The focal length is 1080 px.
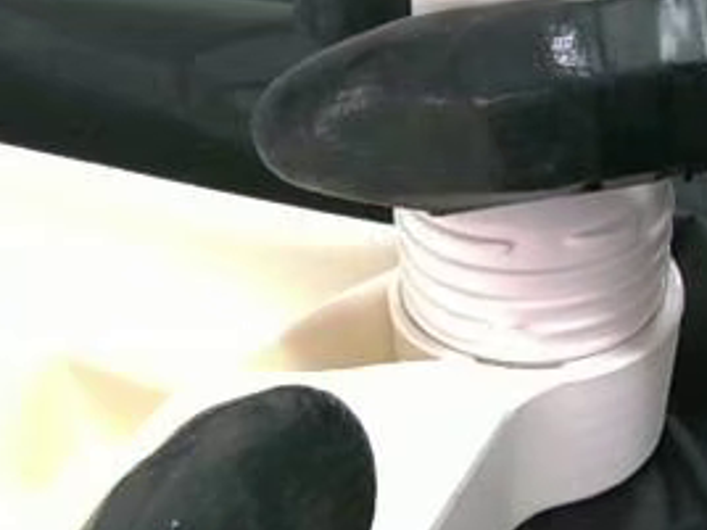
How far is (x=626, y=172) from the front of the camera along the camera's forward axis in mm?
138

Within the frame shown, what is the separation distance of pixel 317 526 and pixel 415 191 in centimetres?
6.8

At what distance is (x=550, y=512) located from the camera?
0.635ft

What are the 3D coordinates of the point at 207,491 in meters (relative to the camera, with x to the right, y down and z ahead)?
(-0.010, 0.016, 0.077)

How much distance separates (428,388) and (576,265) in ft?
0.103

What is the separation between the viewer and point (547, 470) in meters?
0.183

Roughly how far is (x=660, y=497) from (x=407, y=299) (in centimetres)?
6.0

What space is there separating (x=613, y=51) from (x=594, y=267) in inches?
1.74

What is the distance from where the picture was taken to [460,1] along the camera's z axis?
0.151 meters

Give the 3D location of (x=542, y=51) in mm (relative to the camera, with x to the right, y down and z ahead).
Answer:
(23, -26, 134)

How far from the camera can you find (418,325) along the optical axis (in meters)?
0.187

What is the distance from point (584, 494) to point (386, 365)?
42 mm

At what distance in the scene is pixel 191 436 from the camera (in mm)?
88

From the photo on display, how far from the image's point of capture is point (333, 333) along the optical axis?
0.197 m

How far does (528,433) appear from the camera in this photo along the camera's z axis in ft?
0.576

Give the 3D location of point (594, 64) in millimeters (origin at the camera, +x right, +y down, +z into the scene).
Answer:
(29, -24, 132)

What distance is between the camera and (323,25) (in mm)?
190
